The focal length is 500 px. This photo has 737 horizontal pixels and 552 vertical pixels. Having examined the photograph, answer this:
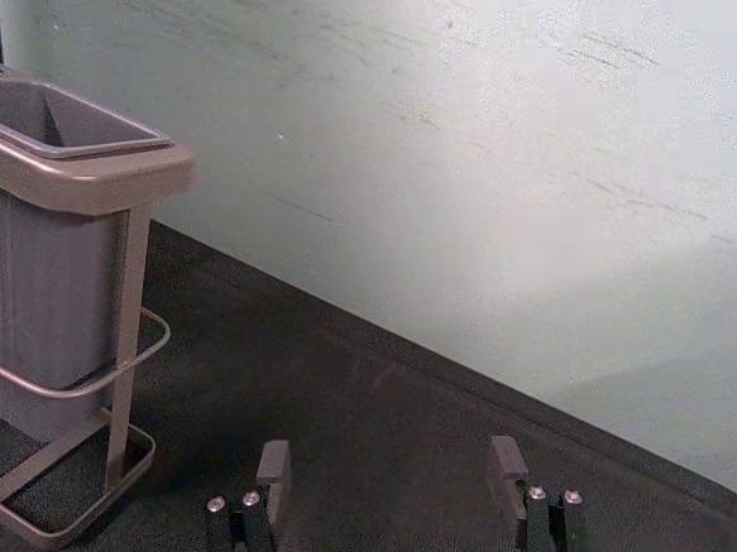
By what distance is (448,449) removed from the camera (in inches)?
12.96

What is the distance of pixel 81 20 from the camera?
0.734 m

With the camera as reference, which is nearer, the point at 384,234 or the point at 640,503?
the point at 640,503

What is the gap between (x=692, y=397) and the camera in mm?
676

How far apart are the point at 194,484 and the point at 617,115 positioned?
57.7 centimetres

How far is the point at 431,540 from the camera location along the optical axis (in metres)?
0.269

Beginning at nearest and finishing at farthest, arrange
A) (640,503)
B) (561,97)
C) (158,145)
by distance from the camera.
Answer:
1. (158,145)
2. (640,503)
3. (561,97)

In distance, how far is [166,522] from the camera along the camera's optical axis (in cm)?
22.8

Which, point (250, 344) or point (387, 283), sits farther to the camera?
point (387, 283)

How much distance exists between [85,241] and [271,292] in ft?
0.884

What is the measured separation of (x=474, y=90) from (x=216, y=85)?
366mm

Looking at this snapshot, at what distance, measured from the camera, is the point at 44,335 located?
0.162 m

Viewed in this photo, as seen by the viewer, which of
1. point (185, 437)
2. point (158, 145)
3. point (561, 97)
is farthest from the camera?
point (561, 97)

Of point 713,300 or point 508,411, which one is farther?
point 713,300

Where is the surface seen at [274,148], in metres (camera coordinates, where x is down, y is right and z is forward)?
(-0.186, -0.136, 0.718)

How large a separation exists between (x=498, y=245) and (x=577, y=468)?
36.9 centimetres

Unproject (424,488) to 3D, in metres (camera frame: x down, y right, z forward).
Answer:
(0.126, 0.033, 0.295)

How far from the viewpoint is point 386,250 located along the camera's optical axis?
72.8 cm

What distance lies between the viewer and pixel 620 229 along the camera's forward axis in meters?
0.623

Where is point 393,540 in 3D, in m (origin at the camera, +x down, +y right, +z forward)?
(0.139, 0.013, 0.261)

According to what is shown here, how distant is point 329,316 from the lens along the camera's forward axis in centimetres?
41.8

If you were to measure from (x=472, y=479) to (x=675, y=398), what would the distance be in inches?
20.18

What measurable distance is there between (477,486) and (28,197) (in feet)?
0.928
